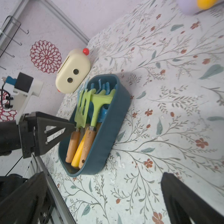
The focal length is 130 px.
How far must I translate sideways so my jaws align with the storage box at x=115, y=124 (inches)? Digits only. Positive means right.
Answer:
1.0
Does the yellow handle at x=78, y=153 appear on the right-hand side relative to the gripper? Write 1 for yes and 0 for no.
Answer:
0
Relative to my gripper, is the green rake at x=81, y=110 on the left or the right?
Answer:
left
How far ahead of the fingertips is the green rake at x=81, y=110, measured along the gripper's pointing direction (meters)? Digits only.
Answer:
0.234
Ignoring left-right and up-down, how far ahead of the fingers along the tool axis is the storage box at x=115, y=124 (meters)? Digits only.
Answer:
0.181
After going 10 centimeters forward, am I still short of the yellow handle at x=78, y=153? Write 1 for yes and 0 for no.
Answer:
1
